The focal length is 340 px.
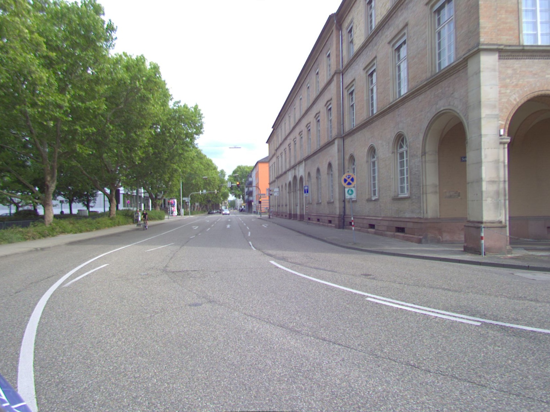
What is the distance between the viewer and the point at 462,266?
913cm

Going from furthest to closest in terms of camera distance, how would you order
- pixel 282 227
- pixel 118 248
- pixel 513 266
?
1. pixel 282 227
2. pixel 118 248
3. pixel 513 266

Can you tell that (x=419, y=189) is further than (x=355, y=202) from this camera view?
No

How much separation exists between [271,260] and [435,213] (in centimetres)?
702

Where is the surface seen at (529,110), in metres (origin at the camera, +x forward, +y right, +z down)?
(12.64, 9.12, -3.35)

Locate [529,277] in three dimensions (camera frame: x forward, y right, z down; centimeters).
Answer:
(759, 547, 150)

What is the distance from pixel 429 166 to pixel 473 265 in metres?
5.07

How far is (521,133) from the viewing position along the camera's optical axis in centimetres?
1349

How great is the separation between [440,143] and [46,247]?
17.5 m

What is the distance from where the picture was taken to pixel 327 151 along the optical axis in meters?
24.9

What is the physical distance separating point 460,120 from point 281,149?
3371cm

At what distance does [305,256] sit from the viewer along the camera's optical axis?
11338 millimetres

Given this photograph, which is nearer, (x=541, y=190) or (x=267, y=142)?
(x=541, y=190)

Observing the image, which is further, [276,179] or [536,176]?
[276,179]

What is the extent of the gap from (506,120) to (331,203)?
14.3 metres

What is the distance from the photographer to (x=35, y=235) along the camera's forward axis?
1853 centimetres

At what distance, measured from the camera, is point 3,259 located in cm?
1205

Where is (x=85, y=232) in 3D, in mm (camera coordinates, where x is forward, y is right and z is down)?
(25096, -14137, 1947)

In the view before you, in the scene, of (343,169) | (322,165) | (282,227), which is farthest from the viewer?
(282,227)

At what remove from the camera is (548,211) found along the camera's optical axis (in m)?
13.7

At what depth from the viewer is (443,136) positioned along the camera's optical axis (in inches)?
531

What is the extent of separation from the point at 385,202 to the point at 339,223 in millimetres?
6039

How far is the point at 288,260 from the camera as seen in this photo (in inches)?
415
